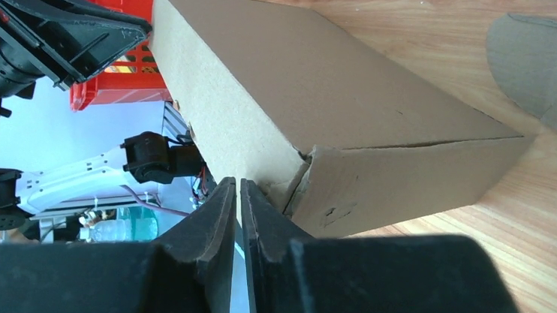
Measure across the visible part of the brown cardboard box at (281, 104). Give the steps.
Real size ≈ 27.6 cm
Endpoints: (155, 29), (455, 207)
Size in pixels = sqrt((455 - 155)^2 + (207 - 29)^2) = 349 px
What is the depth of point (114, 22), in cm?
29.6
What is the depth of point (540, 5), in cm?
19.9
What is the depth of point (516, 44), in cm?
20.8
